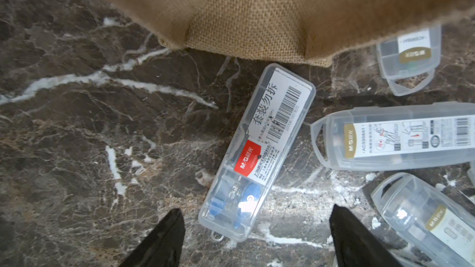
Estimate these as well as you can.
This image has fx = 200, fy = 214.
If an object sitting exactly at the photo's centre swapped places with the marble, which way would that object move, right or left?
A: right B: left
B: left
Is the horizontal gap from the marble to the left edge bigger than half the image width?
A: no B: yes
A: no
